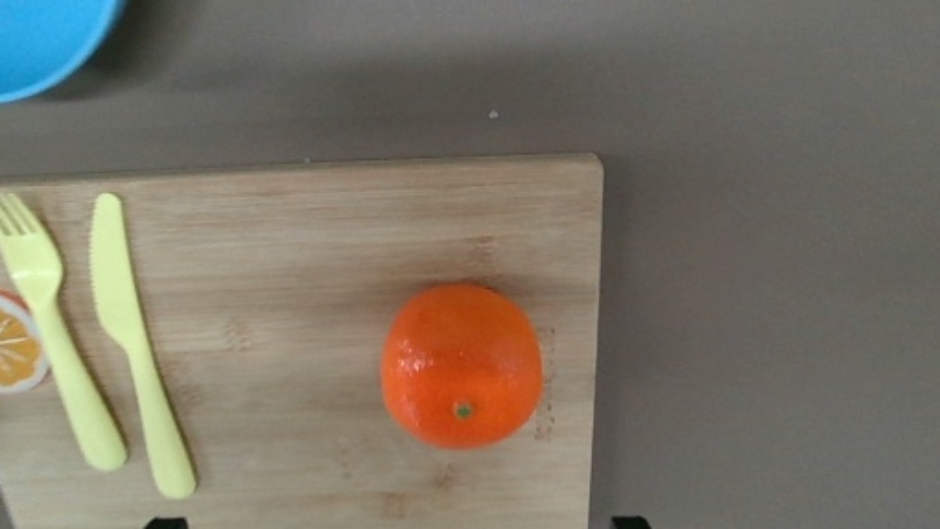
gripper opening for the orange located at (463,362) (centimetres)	6.9
